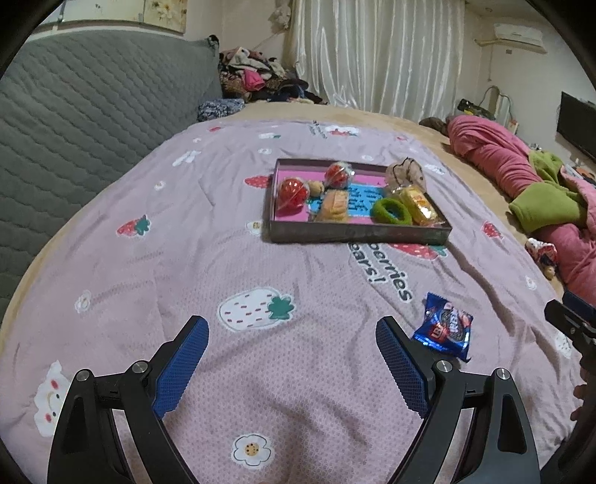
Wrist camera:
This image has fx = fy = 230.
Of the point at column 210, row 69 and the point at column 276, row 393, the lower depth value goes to the point at column 276, row 393.
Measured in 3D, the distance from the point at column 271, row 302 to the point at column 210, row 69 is 63.0 in.
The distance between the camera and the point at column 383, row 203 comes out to 15.0 in.
